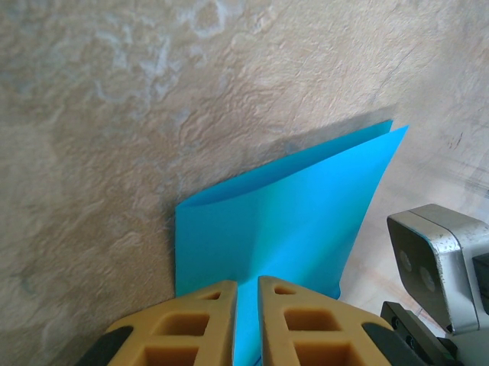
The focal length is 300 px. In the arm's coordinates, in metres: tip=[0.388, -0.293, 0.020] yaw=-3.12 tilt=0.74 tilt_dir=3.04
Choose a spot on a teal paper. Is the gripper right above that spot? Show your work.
Teal paper: at (284, 220)
Spot straight below the gripper: (241, 286)
Error right in the picture ≈ 0.016 m
Error up in the picture ≈ 0.019 m
Picture right, in the arm's axes = (cos(yaw), sin(yaw)) = (cos(-3.12), sin(-3.12)) = (-1.000, -0.022)
Picture up, in the arm's axes = (-sin(yaw), cos(yaw)) = (0.022, -1.000)
Move = error right · picture right + error up · picture up = 0.016 · (-1.000, -0.022) + 0.019 · (0.022, -1.000) = (-0.016, -0.019) m
Target = tip + move = (0.388, -0.293) + (-0.016, -0.019) = (0.372, -0.312) m
Length of the move = √((-0.016)² + (-0.019)²) = 0.025 m
Lined up (within 0.02 m)? 0.025 ≥ 0.02, so no
